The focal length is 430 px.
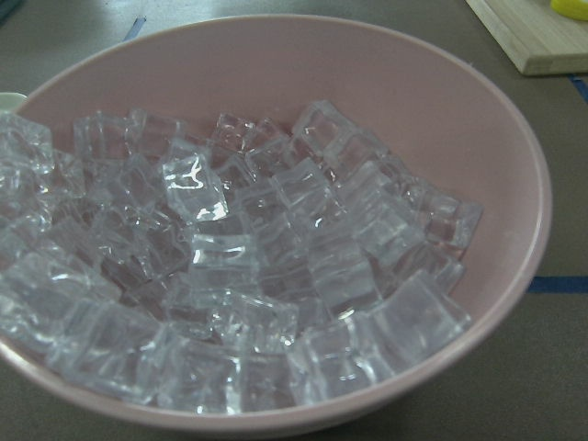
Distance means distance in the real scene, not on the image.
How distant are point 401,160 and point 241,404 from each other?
0.506 ft

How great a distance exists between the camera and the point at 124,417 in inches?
3.72

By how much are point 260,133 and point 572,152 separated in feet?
0.71

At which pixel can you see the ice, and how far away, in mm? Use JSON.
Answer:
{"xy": [230, 276], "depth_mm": 165}

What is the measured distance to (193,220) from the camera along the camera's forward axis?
0.19 m

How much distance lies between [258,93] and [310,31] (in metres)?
0.04

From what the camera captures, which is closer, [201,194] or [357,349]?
[357,349]

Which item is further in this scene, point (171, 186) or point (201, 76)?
point (201, 76)

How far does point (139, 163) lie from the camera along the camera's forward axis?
187 millimetres

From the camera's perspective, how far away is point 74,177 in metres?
0.17

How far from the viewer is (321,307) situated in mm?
167

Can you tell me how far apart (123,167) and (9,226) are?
0.06 meters

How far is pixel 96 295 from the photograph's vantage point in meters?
0.12

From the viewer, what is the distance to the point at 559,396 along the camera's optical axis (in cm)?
18.6

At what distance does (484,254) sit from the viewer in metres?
0.16

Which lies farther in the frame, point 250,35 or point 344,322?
point 250,35

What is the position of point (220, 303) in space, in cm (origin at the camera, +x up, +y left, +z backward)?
(-3.0, 2.7, -15.9)

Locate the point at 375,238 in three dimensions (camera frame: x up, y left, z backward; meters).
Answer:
(-0.006, -0.033, -0.176)
